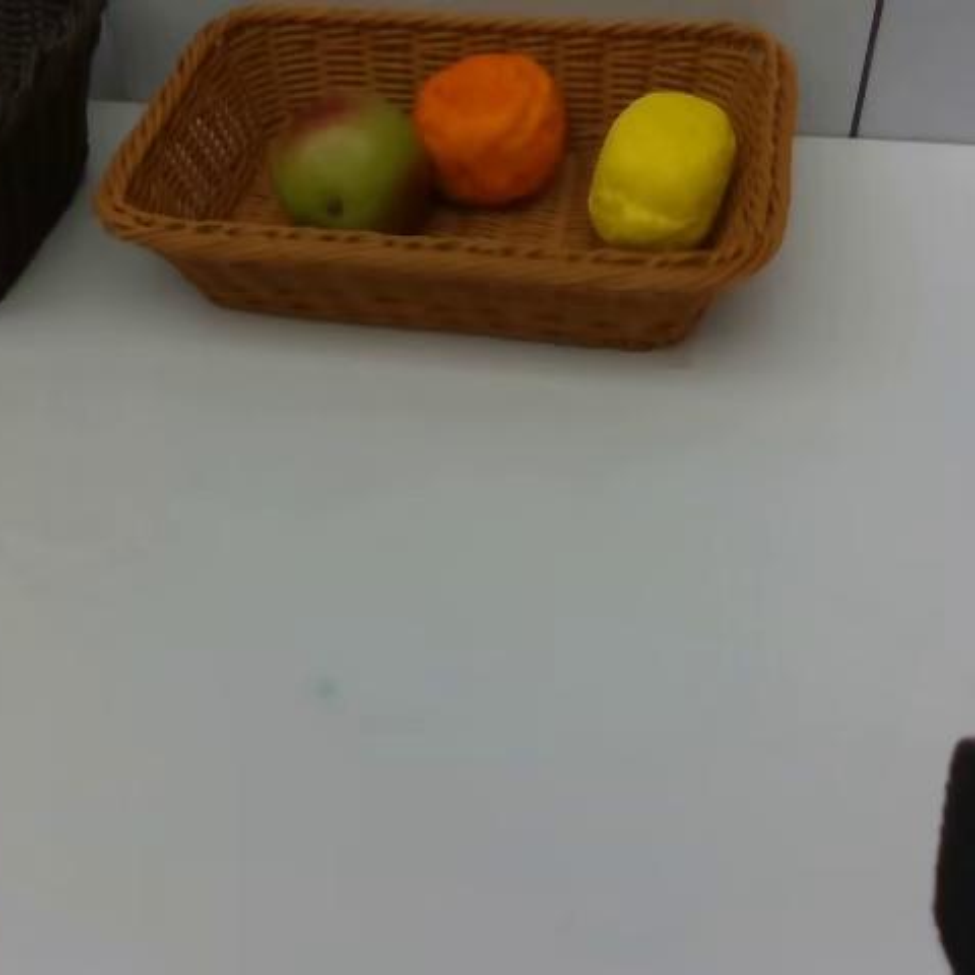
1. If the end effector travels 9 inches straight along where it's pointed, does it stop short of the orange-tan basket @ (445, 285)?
Yes
